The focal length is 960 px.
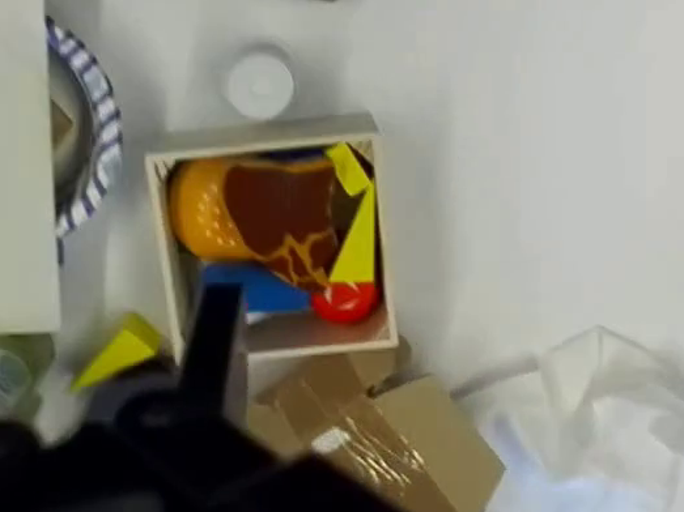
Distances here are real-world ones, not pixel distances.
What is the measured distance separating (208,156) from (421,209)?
14.7 cm

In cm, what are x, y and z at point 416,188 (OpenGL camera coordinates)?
(4.6, 4.2, -59.2)

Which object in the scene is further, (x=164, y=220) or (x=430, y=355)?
(x=430, y=355)

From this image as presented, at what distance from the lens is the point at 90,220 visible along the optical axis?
0.582 meters

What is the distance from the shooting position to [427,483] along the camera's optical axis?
0.619 meters

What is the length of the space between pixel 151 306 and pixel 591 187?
28.5 cm

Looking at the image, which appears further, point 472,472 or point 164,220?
point 472,472

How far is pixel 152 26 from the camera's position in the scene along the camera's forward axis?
0.548 meters

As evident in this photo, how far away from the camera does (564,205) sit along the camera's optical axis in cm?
60.3

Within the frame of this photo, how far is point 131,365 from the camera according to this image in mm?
590

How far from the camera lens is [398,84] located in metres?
0.568

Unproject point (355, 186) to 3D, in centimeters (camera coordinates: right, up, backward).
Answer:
(0.7, 3.8, -52.1)

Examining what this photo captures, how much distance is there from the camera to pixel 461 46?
56.2 cm

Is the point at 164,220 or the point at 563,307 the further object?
the point at 563,307

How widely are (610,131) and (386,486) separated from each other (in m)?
0.262

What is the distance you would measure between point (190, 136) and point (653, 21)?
28.0cm

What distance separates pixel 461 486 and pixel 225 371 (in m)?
0.526

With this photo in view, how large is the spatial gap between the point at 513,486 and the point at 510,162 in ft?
0.766

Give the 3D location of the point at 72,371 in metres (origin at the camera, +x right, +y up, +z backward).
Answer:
(-0.172, -0.074, -0.612)

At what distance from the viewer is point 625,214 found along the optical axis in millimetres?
609

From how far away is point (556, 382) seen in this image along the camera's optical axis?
0.648 m
